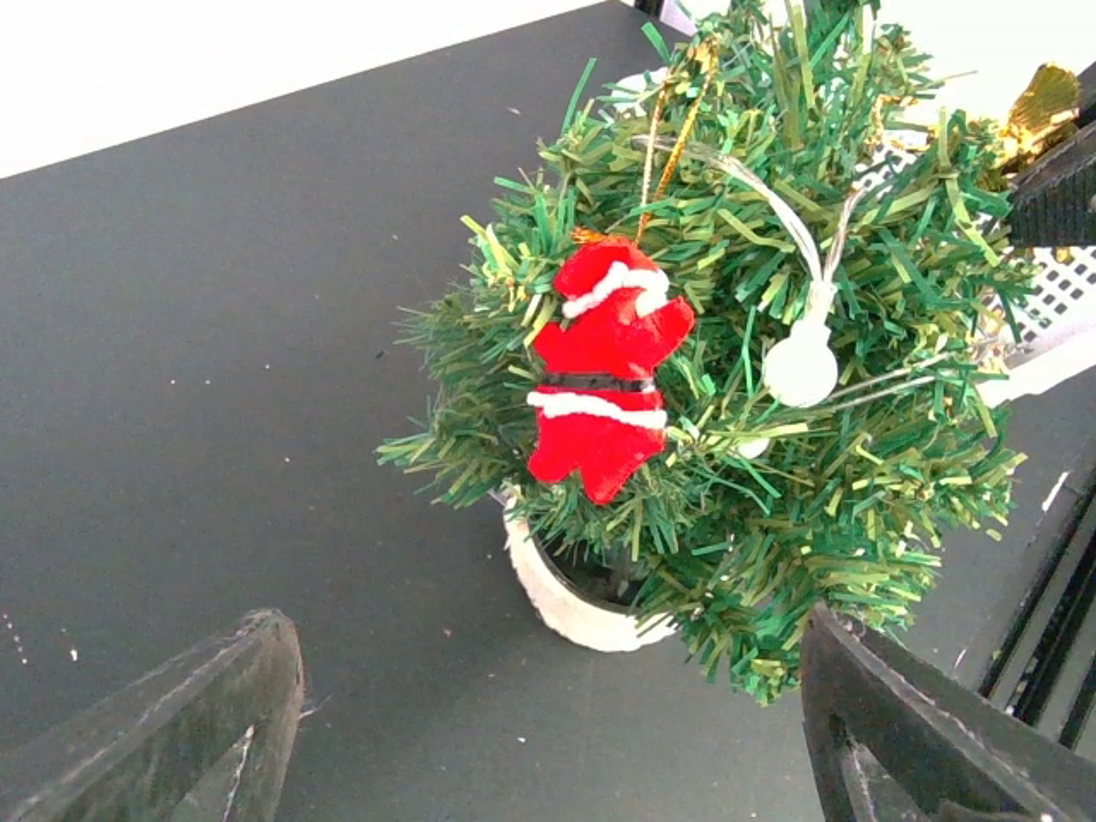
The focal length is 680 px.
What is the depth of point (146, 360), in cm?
42.2
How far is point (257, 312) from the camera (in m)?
0.457
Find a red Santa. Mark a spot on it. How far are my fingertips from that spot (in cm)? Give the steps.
Where the fingertips would meet: at (553, 649), depth ≈ 9.6 cm
Red Santa: at (600, 403), depth ≈ 14.5 cm
Ahead = object depth − fingertip depth = 14.5 − 9.6 = 4.9 cm
Right of the fingertips ≈ 1.0 cm
Down from the fingertips ≈ -3.6 cm
Straight-line distance = √(ahead² + right² + down²) = √(4.9² + 1.0² + (-3.6)²) = 6.2 cm
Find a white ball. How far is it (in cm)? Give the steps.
Pixel: (800, 363)
Edge pixels: (776, 398), (826, 342)
Apparent size = √((826 − 776)² + (398 − 342)²) = 75 px
Real size ≈ 1.6 cm
Depth = focal length × real size ÷ apparent size = 680 × 1.6 ÷ 75 = 14.5 cm
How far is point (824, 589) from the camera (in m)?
0.170
